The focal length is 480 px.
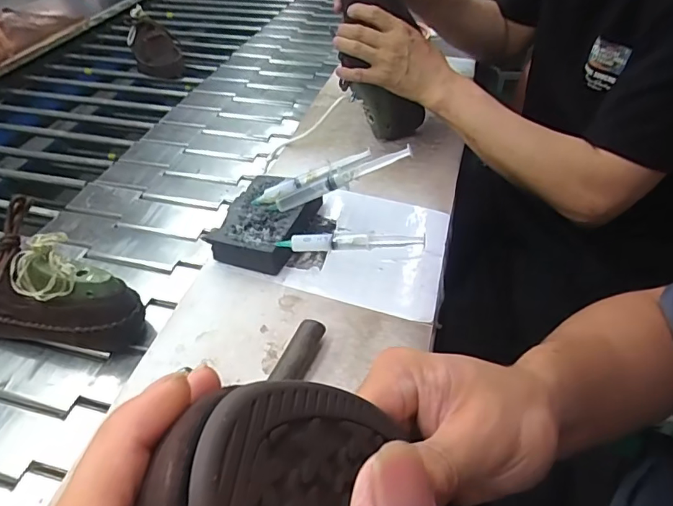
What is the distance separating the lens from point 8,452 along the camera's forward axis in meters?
0.439

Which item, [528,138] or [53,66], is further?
[53,66]

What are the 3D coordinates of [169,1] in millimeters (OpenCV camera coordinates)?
(-517, -778, 1473)

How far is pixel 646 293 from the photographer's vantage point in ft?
1.307

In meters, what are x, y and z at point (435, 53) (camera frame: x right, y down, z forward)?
(0.126, -0.253, 0.595)

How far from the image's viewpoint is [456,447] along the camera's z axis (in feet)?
0.627

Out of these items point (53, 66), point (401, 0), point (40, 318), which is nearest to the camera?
point (40, 318)

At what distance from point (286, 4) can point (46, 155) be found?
0.886 meters

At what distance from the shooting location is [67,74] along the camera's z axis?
42.18 inches

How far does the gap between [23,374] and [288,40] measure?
36.46 inches

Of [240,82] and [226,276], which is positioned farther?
[240,82]

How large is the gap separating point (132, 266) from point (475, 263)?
521mm

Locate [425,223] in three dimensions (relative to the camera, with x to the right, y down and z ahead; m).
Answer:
(0.106, -0.035, 0.562)

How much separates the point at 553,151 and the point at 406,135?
22.2 centimetres

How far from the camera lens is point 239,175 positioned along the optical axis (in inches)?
29.28

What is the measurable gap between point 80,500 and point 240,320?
1.176ft

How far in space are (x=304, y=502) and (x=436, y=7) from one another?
75.5 centimetres

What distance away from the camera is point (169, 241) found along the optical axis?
0.643 m

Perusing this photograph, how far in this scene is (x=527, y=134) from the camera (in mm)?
564

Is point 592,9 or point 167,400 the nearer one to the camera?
point 167,400

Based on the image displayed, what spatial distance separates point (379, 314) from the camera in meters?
0.464

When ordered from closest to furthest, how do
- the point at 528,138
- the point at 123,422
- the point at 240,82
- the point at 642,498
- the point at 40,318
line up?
the point at 123,422
the point at 642,498
the point at 40,318
the point at 528,138
the point at 240,82

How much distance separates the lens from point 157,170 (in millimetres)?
761
